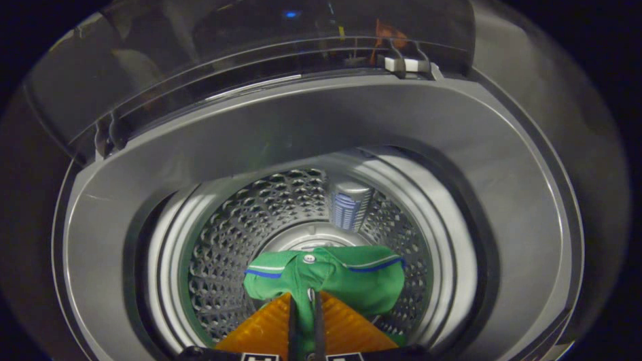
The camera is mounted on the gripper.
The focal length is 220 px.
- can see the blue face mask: false
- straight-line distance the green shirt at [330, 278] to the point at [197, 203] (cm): 13
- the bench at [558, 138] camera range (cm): not in the image
